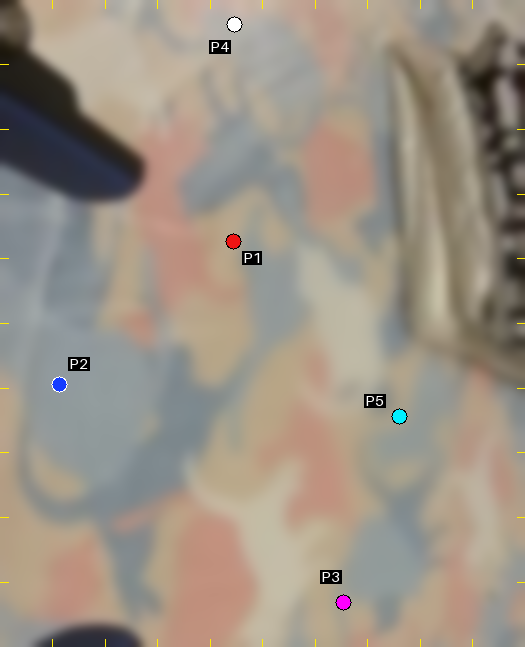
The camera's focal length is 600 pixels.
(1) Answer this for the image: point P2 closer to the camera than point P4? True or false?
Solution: true
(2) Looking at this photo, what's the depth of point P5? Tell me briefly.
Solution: Around 59.3 cm.
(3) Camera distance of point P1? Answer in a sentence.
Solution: The depth is 48.0 cm.
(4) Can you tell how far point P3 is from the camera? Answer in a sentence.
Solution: Point P3 sits about 51.1 cm away.
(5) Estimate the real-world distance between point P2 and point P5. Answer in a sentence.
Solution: It's about 35.7 cm.
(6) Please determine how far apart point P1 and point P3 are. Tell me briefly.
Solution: Just about 33.5 cm.
